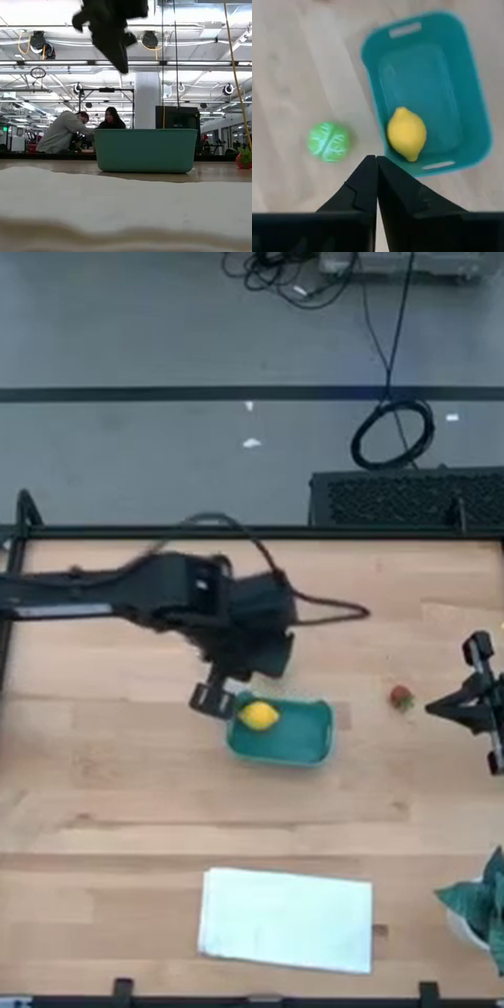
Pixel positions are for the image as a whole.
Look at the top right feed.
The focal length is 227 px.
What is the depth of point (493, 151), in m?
0.26
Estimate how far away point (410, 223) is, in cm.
6.1
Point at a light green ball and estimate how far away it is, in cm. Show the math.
Position in the image: (329, 142)
Endpoints: (308, 142), (350, 142)
Apparent size = 350 − 308 = 42 px
True size ≈ 5.0 cm
Distance = focal length × true size ÷ apparent size = 227 × 5.0 ÷ 42 = 27.0 cm
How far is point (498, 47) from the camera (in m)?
0.26
